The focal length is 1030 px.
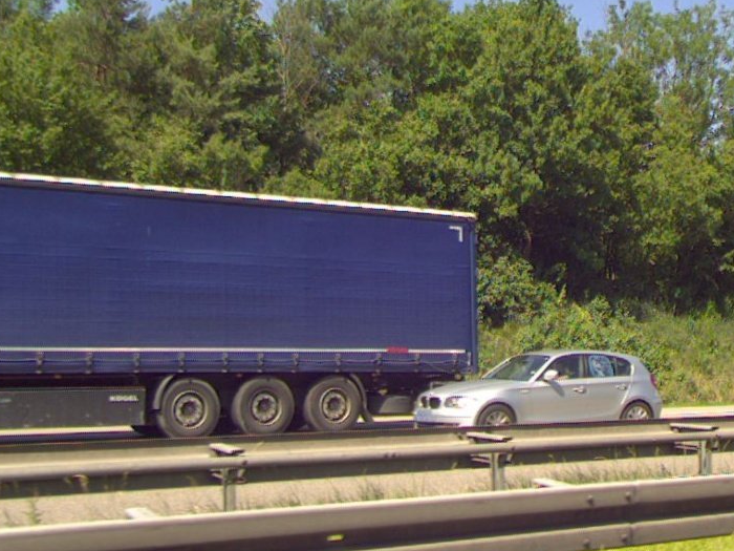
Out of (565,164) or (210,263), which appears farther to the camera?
(565,164)

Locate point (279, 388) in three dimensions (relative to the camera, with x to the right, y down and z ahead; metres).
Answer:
(-1.48, 1.89, 17.90)

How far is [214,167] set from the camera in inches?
1320

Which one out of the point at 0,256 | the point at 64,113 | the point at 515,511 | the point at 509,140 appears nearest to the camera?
the point at 515,511

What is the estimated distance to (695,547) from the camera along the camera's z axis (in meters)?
5.32

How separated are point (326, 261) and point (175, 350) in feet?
10.1

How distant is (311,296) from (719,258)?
2695 centimetres

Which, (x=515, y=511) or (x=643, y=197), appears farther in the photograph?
(x=643, y=197)

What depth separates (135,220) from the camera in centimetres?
1688

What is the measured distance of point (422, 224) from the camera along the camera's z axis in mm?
19328

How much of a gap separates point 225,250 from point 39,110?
12.0 m

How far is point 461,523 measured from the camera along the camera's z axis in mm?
4393

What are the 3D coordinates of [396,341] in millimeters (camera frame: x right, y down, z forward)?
(561, 1165, 18875)

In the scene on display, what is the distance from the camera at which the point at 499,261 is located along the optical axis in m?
20.0

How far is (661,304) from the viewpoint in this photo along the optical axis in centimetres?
3957

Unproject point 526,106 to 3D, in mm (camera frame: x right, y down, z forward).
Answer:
(5556, -5573, 35463)

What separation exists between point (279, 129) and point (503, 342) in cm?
2340

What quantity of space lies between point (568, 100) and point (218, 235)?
2250 centimetres

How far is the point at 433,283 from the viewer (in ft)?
63.3

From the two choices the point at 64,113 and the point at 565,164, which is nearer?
the point at 64,113

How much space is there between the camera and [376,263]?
18.8m

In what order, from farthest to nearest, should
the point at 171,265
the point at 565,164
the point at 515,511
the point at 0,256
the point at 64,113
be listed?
the point at 565,164 > the point at 64,113 > the point at 171,265 > the point at 0,256 > the point at 515,511

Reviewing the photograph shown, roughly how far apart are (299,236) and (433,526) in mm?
13911
